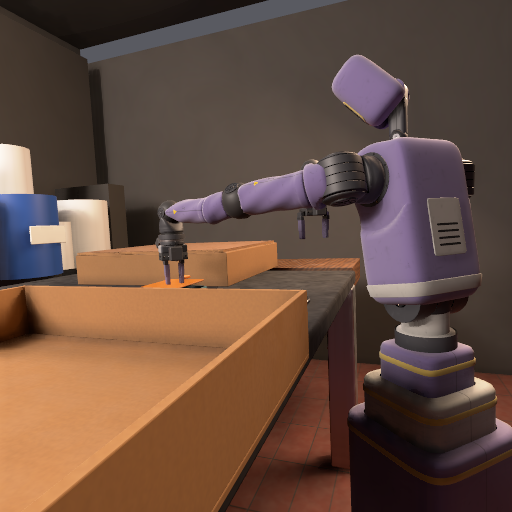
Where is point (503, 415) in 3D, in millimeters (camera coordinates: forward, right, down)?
(1749, 1163, 749)

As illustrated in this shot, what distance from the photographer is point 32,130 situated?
2.368 m

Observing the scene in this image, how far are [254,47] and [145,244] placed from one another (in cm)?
164.1

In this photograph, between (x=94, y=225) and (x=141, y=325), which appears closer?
(x=141, y=325)

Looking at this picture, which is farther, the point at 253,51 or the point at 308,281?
the point at 253,51

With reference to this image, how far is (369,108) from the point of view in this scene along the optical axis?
0.783 metres

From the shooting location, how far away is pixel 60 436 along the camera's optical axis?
1.109 ft

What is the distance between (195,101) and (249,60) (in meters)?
0.477

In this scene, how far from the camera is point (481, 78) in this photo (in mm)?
2099

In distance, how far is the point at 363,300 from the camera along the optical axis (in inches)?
95.67

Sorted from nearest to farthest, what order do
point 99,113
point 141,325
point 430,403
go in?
point 141,325 < point 430,403 < point 99,113

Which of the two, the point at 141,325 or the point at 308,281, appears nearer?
the point at 141,325

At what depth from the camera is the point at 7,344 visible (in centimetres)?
63.5

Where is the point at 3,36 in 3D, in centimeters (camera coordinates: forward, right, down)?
(219.9, -149.1, -129.6)

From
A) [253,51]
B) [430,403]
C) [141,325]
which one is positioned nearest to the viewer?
[141,325]

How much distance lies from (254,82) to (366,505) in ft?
8.079

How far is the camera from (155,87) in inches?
110.42

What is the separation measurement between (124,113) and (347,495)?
9.428 ft

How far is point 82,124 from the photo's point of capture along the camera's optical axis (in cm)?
275.5

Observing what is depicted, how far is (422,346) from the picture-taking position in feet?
2.400

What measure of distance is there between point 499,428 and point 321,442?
994 mm

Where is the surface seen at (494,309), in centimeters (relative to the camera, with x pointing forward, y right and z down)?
(218.1, 139.7, 31.3)

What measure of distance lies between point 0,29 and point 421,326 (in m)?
2.751
